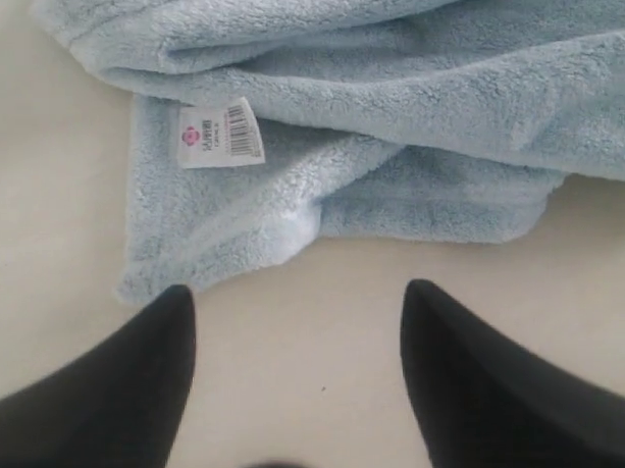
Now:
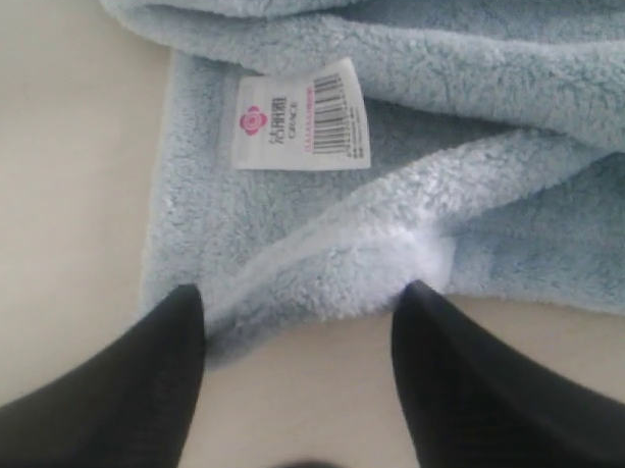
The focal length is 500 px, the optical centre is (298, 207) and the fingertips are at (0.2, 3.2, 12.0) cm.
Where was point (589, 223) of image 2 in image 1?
[404, 187]
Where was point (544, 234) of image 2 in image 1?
[377, 195]
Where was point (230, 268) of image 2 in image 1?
[183, 232]
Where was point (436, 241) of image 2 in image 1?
[309, 213]
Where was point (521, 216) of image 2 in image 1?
[362, 185]
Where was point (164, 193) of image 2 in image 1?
[136, 187]
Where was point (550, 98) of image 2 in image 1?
[359, 117]
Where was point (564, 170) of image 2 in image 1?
[379, 160]
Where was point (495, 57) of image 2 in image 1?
[327, 94]
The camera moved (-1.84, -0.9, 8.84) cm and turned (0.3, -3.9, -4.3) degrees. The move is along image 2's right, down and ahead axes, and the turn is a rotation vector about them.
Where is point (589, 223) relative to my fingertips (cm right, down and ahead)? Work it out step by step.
Match in image 1: (404, 187)
Lens distortion: small
Corrected for the turn = (404, 187) rotated by (-0.3, 3.9, 4.3) degrees = (441, 199)
Parallax in x = 441 - 589 = -148 px
Pixels from centre = 441 - 298 = 143 px
Depth = (focal length * move right - pixels from centre * move ahead) / parallax = (500 * (-1.84) - 143 * 8.84) / (-148) = (-920 - 1264.12) / (-148) = -2184.12 / (-148) = 14.8 cm
Right of the camera ≈ 8.5 cm
Down from the camera ≈ 0.5 cm
From the fingertips = (right, down, depth) - fingertips = (8.5, 0.5, 14.8) - (0.2, 3.2, 12.0) = (8.3, -2.7, 2.8) cm
Between the fingers? no
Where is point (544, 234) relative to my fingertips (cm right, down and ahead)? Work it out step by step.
Match in image 1: (377, 195)
Lens distortion: small
Corrected for the turn = (377, 195) rotated by (-0.3, 3.9, 4.3) degrees = (413, 205)
Parallax in x = 413 - 544 = -131 px
Pixels from centre = 413 - 298 = 115 px
Depth = (focal length * move right - pixels from centre * move ahead) / parallax = (500 * (-1.84) - 115 * 8.84) / (-131) = (-920 - 1016.6) / (-131) = -1936.6 / (-131) = 14.8 cm
Right of the camera = (x - centre x) * depth / focal length = (544 - 298) * 14.8 / 500 = 7.3 cm
Down from the camera = (y - centre y) * depth / focal length = (234 - 207) * 14.8 / 500 = 0.8 cm
From the fingertips = (right, down, depth) - fingertips = (7.3, 0.8, 14.8) - (0.2, 3.2, 12.0) = (7.1, -2.4, 2.8) cm
Between the fingers? no
